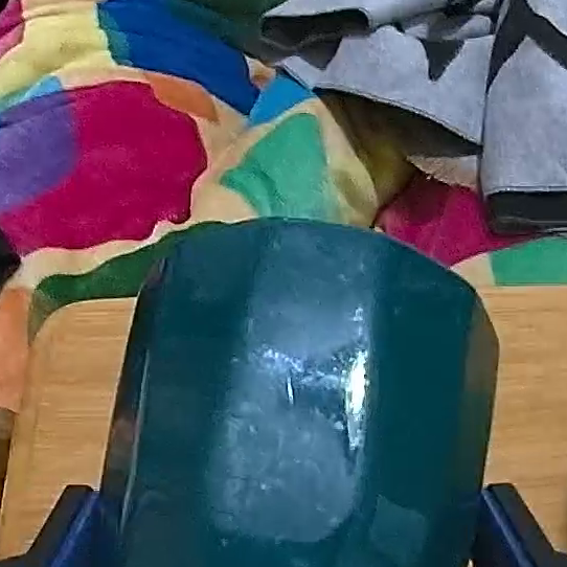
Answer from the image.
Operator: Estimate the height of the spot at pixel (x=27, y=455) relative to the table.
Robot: It's 0.0 centimeters up.
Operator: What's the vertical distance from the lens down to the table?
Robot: The camera is at 14.4 centimeters.
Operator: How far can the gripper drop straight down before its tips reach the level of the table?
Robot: The drop is 2.1 centimeters.
